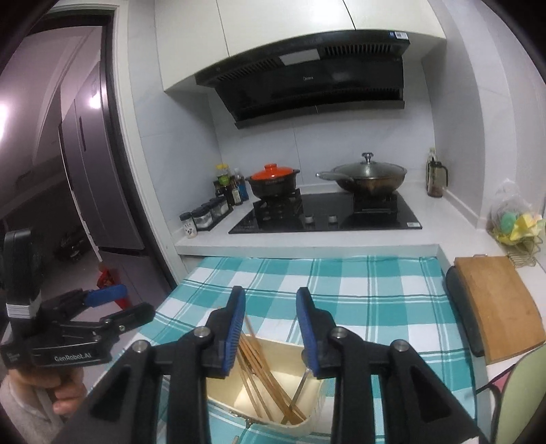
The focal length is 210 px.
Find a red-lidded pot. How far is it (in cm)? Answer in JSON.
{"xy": [275, 181], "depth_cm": 84.4}
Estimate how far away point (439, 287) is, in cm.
41.6
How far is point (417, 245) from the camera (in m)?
0.519
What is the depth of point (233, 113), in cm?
95.2
